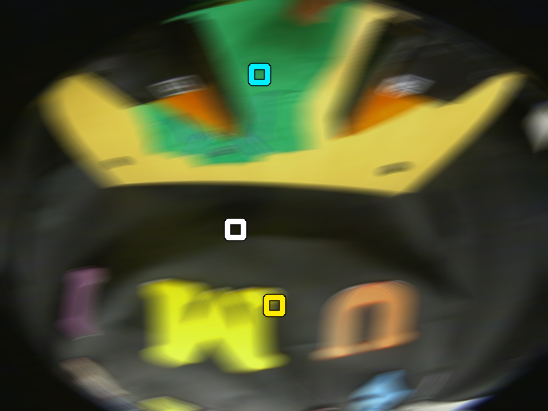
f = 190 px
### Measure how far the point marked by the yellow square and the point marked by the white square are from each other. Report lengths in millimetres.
240

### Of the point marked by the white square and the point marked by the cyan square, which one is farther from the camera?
point marked by the white square

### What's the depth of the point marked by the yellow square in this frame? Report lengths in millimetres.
377

